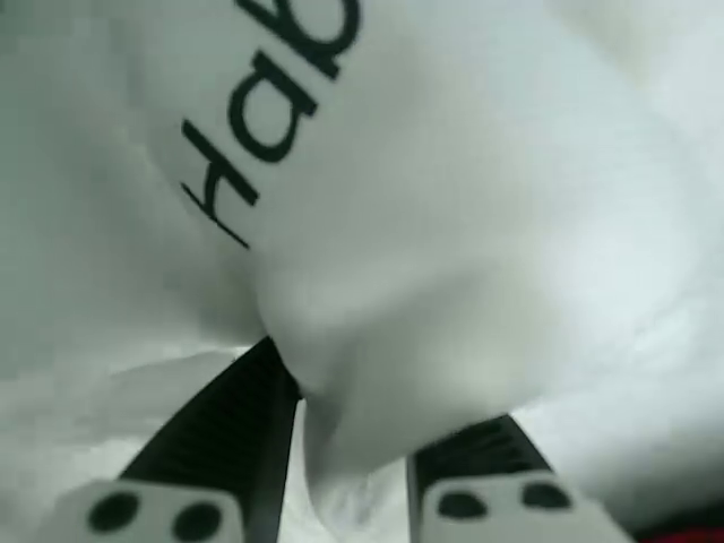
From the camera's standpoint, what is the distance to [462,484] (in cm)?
9.4

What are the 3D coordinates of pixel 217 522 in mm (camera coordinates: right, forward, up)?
(-27, 87, -43)

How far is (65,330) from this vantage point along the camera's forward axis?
0.151m

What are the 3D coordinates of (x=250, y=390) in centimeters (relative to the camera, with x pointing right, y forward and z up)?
(-3.1, 12.9, -3.0)

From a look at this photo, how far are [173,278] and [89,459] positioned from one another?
0.079 metres

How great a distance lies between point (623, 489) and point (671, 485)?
1.4 cm

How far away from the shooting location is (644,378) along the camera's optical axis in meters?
0.140

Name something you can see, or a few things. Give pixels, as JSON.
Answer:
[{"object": "white shirt", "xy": [430, 225]}]

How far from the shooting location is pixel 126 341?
176 mm

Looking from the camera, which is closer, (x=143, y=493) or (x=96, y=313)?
(x=143, y=493)

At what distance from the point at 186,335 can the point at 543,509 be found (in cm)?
12.7

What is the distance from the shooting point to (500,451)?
108 mm

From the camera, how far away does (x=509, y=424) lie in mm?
117

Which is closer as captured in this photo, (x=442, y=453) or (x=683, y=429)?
(x=442, y=453)

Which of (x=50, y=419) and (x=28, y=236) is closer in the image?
(x=28, y=236)

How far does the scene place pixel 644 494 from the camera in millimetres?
159

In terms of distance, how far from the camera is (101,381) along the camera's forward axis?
161mm
